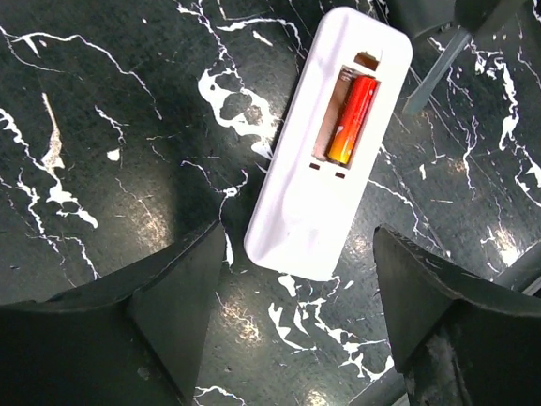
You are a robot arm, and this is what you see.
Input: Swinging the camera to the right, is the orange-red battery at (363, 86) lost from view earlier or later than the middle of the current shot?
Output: Later
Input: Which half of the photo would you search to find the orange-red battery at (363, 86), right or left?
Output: Right
